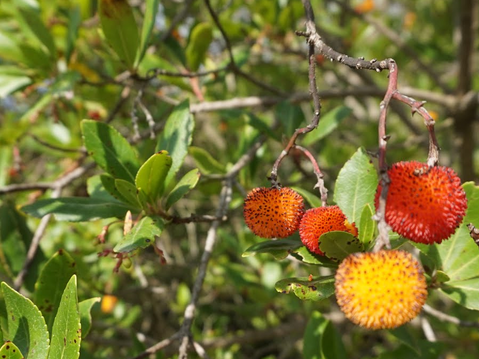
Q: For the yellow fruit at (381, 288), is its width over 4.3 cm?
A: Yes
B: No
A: B
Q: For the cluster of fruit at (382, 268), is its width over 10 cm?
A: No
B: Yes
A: A
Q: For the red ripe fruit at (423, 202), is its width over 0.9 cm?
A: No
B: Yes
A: B
